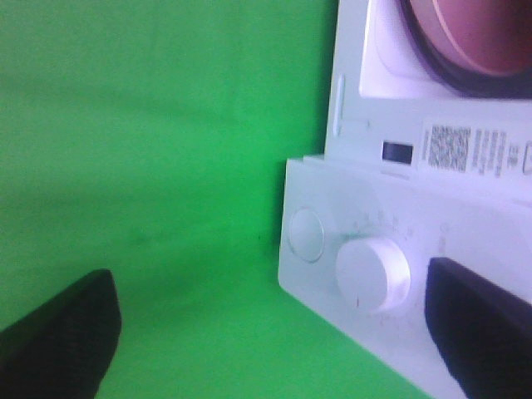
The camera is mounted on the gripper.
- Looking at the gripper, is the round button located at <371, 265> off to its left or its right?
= right
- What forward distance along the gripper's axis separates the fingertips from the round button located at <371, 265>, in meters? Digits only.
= 0.074
